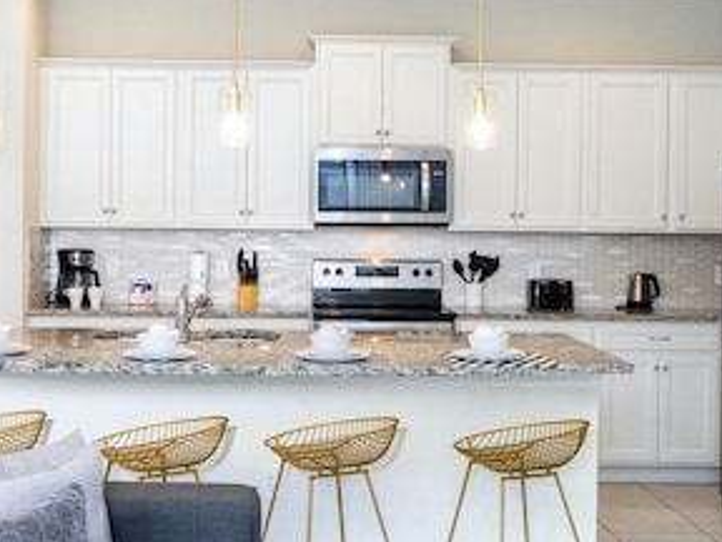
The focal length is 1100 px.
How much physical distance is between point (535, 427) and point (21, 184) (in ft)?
11.0

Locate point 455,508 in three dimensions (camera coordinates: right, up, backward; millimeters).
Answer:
(352, -893, -4196)

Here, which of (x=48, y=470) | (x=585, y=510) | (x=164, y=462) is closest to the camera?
(x=48, y=470)

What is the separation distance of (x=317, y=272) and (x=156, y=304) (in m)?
0.98

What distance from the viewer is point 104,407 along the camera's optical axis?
413 cm

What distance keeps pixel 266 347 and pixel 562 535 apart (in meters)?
1.35

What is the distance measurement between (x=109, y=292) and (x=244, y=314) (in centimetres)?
101

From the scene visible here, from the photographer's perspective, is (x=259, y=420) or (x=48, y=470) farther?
(x=259, y=420)

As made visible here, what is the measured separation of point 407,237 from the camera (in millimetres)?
6734

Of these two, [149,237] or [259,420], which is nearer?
[259,420]

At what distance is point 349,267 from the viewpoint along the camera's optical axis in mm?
6641

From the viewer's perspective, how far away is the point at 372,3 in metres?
6.68

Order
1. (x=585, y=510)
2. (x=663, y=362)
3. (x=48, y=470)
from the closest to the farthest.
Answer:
(x=48, y=470) → (x=585, y=510) → (x=663, y=362)

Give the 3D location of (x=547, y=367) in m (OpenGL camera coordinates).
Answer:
(0.64, -0.33, -3.85)

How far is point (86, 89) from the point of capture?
6.28 m

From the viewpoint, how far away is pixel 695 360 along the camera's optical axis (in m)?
6.24

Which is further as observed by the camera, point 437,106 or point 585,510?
point 437,106

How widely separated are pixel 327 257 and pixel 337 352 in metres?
2.77

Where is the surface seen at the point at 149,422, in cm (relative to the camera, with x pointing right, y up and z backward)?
(-80, -57, -413)

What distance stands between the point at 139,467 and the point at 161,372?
35 centimetres

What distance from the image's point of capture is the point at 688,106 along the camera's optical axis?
21.2ft

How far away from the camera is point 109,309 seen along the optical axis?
625 centimetres

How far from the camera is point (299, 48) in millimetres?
6641
